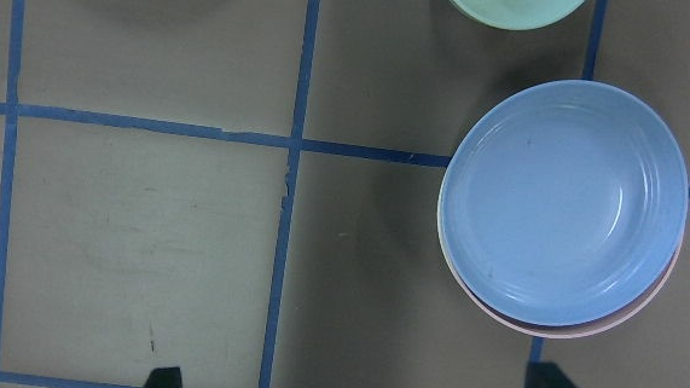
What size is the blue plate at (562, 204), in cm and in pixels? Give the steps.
True size ≈ 20.6 cm
Edges: (474, 293), (654, 113)
Apparent size = √((654 - 474)² + (293 - 113)²) = 255 px
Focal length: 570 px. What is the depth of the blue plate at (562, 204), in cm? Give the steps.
Depth = focal length · true size / apparent size = 570 · 20.6 / 255 = 46.0 cm
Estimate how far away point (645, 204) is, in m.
0.472
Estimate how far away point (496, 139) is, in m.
0.475
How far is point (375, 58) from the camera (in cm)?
47.9
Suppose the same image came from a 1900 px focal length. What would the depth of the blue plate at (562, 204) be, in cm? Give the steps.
Depth = focal length · true size / apparent size = 1900 · 20.6 / 255 = 153.5 cm
